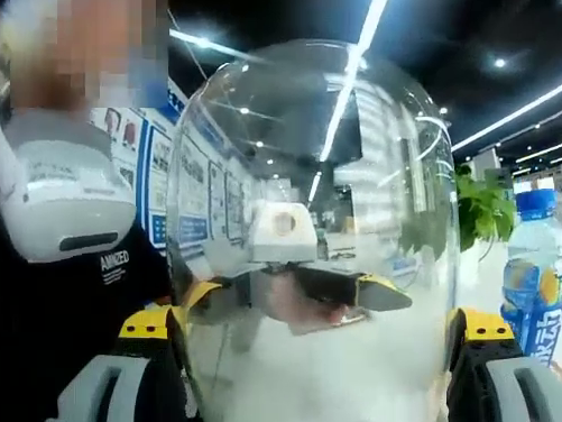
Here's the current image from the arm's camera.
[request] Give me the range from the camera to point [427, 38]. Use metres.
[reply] Somewhere near 1.70 metres.
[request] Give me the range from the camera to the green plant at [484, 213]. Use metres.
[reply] Somewhere near 0.40 metres.
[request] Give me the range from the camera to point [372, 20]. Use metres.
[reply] Somewhere near 1.41 metres.
